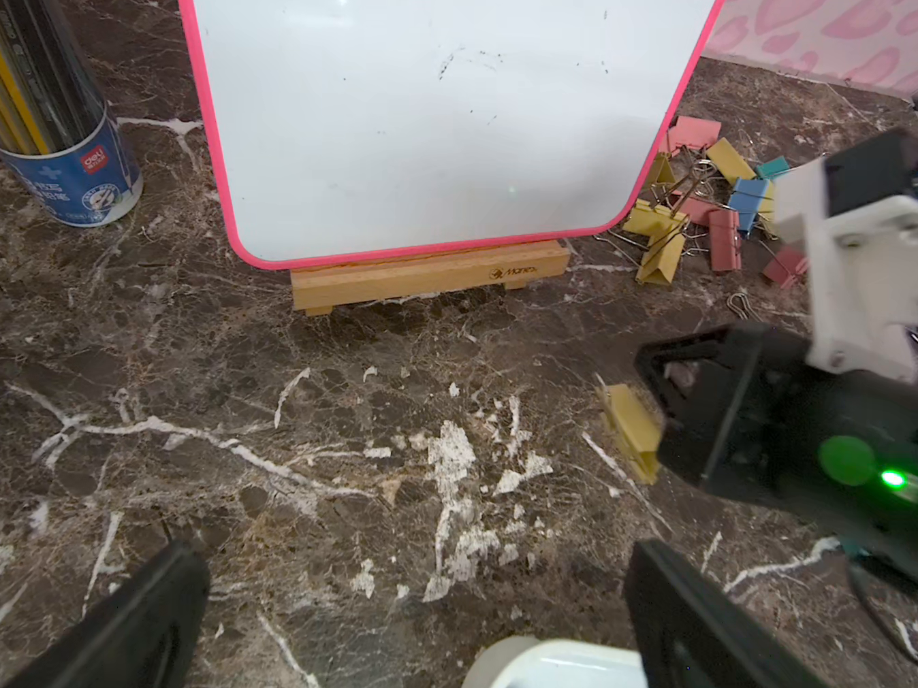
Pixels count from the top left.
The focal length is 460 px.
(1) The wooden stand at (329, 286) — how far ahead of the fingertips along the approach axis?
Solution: 18.8 centimetres.
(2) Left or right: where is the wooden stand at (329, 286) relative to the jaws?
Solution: Looks like left.
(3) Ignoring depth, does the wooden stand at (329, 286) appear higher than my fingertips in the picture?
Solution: Yes.
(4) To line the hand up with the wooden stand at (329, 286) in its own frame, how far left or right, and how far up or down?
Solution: Go 5.3 centimetres left and 2.8 centimetres down.
